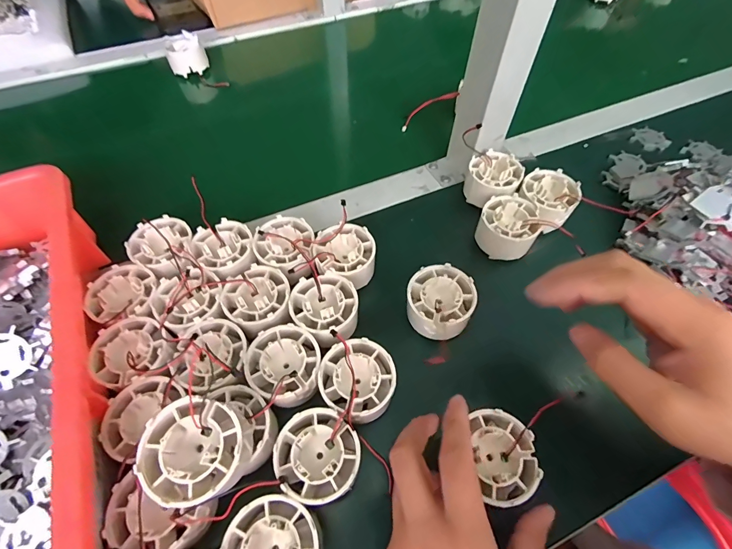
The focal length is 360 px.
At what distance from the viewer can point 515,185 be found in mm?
343

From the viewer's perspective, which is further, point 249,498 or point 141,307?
point 141,307

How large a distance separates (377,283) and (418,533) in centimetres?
25.0

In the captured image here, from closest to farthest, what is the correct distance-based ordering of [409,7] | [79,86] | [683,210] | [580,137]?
[683,210] → [580,137] → [79,86] → [409,7]

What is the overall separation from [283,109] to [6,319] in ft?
1.979

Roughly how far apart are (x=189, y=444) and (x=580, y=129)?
51.7 centimetres

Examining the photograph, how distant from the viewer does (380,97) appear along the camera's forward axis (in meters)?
0.801

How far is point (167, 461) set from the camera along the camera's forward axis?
18.9cm

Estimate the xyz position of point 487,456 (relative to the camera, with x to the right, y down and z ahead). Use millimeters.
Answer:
(77, 116, 231)

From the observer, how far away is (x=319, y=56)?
2.249ft

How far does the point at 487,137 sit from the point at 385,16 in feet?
1.825

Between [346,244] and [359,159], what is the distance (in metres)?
0.577

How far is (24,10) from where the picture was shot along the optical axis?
57.8 cm

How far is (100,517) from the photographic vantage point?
0.201 m

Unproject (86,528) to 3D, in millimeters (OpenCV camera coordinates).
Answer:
(-134, 122, 174)

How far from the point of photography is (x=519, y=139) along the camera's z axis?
43.8cm

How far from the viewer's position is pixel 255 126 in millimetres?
736

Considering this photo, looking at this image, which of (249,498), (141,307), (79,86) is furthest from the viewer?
(79,86)

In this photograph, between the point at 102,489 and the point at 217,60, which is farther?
the point at 217,60

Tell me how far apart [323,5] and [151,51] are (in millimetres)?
293

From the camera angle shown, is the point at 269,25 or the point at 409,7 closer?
the point at 269,25

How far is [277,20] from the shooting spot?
63.3 centimetres

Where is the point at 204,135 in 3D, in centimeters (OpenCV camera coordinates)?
(-31.3, -26.9, 70.3)
